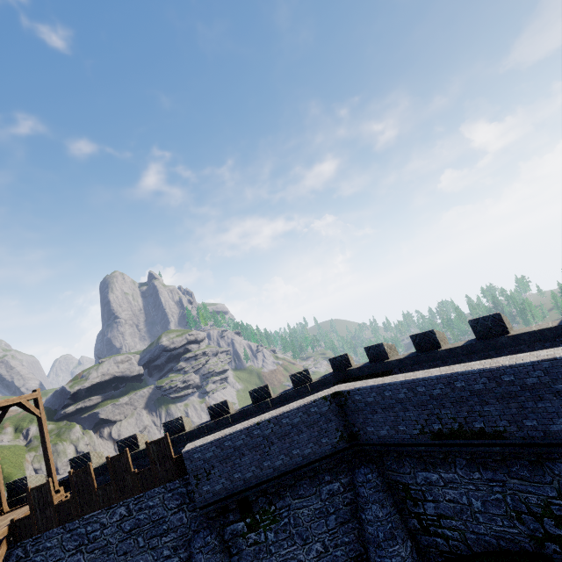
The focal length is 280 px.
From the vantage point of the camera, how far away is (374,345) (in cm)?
1720

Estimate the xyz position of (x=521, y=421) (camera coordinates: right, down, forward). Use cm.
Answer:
(807, 470, 944)

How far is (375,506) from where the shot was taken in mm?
12750

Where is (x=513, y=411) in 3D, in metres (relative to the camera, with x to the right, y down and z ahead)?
(7.90, 4.43, 9.55)

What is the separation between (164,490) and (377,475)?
1038 centimetres

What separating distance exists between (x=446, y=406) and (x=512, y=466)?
277cm

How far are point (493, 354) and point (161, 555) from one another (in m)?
18.3

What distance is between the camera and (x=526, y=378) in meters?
9.23

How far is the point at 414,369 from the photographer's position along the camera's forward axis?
50.7 ft

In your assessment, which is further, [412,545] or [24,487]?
[24,487]

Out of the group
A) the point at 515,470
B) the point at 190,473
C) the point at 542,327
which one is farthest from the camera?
the point at 190,473

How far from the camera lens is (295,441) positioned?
13836 millimetres

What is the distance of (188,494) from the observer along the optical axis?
13.8 metres

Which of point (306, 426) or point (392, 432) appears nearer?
point (392, 432)

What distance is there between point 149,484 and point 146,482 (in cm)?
20

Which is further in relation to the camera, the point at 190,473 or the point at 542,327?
the point at 190,473

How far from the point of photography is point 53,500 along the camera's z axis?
13680 millimetres

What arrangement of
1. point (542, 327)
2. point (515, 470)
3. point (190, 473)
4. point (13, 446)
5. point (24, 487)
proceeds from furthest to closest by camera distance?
point (13, 446), point (24, 487), point (190, 473), point (542, 327), point (515, 470)

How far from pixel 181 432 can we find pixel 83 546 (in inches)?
244

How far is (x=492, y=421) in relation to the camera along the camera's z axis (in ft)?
32.8

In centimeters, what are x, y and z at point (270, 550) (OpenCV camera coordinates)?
(-52, 1283, 1339)

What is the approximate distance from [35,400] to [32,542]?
7.06 m

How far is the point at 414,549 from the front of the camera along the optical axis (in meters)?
12.3
